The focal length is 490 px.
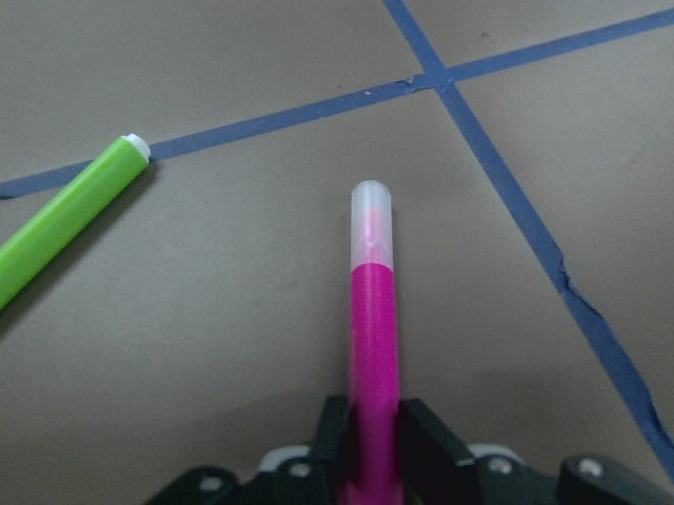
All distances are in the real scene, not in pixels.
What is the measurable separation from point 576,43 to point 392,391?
0.650 ft

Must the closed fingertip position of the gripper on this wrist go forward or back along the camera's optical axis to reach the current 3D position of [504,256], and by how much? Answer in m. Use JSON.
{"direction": "forward", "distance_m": 0.025}

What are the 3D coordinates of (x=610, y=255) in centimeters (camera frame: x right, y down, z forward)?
(10.2, 0.1, 18.3)

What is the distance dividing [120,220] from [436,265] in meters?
0.13

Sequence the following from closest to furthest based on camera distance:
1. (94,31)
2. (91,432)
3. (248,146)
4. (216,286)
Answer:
(91,432), (216,286), (248,146), (94,31)

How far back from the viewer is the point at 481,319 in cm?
17.3

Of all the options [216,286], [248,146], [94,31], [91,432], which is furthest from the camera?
[94,31]

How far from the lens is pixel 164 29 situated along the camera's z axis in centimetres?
25.6

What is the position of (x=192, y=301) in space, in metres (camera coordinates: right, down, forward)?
(-0.054, 0.018, 0.181)

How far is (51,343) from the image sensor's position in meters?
0.17

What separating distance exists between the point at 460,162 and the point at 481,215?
27 mm

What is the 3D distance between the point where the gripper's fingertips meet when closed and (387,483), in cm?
2.5

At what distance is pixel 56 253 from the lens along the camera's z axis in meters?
0.19

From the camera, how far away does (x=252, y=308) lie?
178 millimetres

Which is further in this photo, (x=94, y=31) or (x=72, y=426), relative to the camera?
(x=94, y=31)

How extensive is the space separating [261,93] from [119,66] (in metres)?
0.08

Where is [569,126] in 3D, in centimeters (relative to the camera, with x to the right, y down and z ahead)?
(10.1, -5.5, 21.4)

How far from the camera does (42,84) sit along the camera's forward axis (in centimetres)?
23.9

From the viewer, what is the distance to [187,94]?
0.762 ft

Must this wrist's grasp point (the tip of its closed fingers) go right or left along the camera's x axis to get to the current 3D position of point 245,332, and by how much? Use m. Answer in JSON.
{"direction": "left", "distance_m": 0.045}

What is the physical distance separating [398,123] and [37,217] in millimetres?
151

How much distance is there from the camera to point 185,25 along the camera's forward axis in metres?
0.26

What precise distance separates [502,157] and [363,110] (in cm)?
6.5

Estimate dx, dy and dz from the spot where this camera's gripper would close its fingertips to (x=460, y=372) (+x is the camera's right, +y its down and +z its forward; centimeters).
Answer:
(2.9, -1.7, 0.4)

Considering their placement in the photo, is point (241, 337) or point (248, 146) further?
point (248, 146)

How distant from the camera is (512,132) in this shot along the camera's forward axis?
214 millimetres

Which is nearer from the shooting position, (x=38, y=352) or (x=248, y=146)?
(x=38, y=352)
